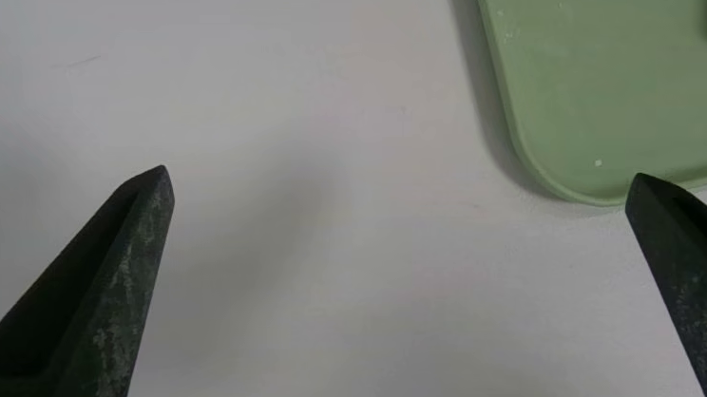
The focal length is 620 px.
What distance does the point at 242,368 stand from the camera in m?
0.215

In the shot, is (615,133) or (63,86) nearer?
(63,86)

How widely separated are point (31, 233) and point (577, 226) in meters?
0.200

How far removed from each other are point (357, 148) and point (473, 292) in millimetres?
69

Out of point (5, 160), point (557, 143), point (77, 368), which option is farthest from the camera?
point (557, 143)

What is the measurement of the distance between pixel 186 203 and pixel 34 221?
52 millimetres

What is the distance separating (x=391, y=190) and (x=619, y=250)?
9.2 centimetres

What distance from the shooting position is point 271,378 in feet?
0.708

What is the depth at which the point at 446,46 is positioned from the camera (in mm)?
237

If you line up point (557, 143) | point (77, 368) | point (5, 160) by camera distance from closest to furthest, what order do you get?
point (77, 368) < point (5, 160) < point (557, 143)

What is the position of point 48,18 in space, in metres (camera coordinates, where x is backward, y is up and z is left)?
(-0.219, 0.065, 0.109)

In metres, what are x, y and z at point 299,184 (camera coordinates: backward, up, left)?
(-0.224, 0.005, 0.020)

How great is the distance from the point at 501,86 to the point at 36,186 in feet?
0.561

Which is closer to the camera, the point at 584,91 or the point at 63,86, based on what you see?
the point at 63,86

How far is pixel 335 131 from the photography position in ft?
0.748

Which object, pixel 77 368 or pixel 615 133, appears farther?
pixel 615 133

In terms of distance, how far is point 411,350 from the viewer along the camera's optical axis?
0.223 meters

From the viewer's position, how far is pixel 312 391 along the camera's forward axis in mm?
217

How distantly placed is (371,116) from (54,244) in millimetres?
121

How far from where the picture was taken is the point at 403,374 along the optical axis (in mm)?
222

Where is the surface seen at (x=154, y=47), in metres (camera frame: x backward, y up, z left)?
(-0.223, 0.055, 0.072)

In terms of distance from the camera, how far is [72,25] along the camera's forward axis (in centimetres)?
22.0

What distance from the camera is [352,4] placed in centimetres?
23.4
